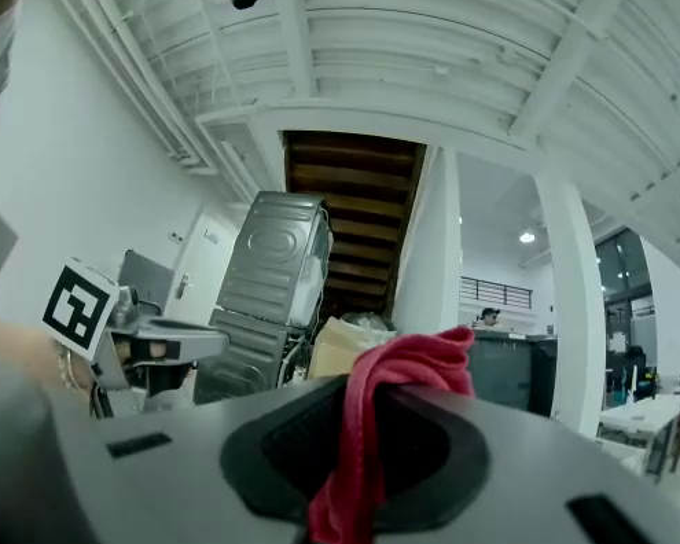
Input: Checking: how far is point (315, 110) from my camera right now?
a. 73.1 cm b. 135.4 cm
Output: b. 135.4 cm
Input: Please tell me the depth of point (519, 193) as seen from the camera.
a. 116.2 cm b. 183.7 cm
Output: b. 183.7 cm
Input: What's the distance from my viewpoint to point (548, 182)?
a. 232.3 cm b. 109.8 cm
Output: b. 109.8 cm
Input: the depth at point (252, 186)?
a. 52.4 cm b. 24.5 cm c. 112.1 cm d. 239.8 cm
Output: d. 239.8 cm
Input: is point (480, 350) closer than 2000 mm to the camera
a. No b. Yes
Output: b. Yes
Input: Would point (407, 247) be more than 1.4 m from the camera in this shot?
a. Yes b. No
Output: a. Yes
